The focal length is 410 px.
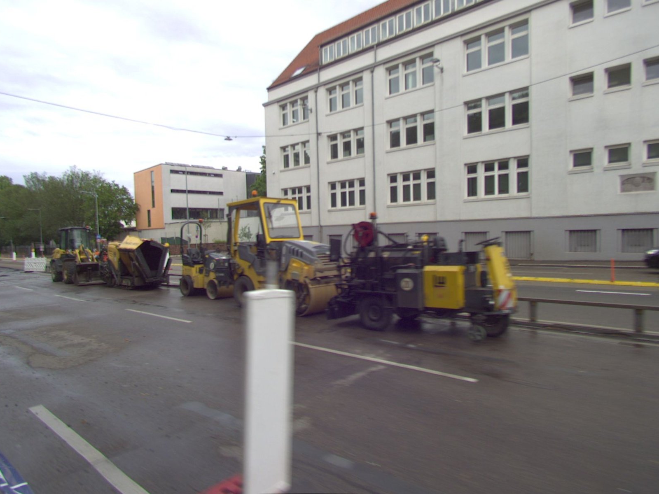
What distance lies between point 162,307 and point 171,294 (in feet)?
10.7

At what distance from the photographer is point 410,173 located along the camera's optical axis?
2872cm

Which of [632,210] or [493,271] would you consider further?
[632,210]

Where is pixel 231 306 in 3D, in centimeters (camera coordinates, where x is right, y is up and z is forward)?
(-248, -147, 1028)

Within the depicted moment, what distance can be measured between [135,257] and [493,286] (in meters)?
12.5

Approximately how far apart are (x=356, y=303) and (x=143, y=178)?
2836 inches

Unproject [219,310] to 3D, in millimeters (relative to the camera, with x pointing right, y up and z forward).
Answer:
(-2640, -1488, 9763)

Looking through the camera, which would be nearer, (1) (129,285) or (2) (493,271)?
(2) (493,271)

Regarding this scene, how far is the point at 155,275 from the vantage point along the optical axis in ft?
49.2

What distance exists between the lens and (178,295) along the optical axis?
13043mm

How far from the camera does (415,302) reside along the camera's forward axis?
6770mm

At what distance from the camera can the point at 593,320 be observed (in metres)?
7.80

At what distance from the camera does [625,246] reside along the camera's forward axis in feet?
69.3

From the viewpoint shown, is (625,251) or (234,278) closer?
(234,278)

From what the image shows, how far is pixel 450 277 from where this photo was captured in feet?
21.7

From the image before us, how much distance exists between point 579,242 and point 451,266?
19350mm

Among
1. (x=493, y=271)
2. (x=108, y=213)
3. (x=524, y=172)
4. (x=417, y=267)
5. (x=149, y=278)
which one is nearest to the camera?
(x=493, y=271)

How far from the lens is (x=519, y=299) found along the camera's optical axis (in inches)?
250

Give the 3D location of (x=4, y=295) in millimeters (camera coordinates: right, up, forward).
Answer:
(-11459, -1661, 13978)

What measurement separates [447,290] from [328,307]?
2.29 metres

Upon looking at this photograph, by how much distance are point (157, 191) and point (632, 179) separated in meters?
63.1

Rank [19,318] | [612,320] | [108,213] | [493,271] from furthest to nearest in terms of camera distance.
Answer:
[108,213]
[19,318]
[612,320]
[493,271]

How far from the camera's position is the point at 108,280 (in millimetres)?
16555
